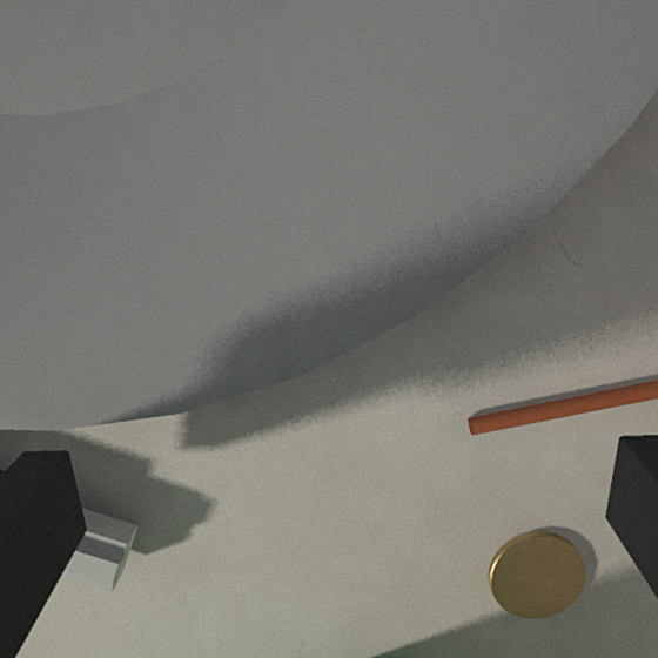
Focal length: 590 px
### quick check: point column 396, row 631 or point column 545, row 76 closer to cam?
point column 545, row 76

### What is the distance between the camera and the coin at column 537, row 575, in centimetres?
approximately 12.9 centimetres

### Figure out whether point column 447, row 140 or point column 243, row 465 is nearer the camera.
point column 447, row 140

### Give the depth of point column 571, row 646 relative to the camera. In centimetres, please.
approximately 13.5 centimetres

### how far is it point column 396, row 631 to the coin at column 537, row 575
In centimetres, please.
approximately 3.4 centimetres

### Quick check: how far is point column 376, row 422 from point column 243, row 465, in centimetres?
approximately 2.9 centimetres

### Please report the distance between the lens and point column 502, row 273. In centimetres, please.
approximately 11.5 centimetres

